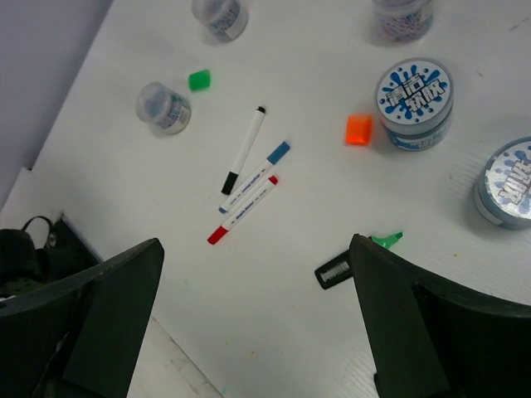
In the photo, the round blue-lidded pot at (413, 97) is found to the right of the gripper.
In the photo, the orange cube at (358, 134) is found to the right of the gripper.
Projected onto the approach axis, the distance from the fingertips to the round blue-lidded pot at (413, 97) comes to 16 cm.
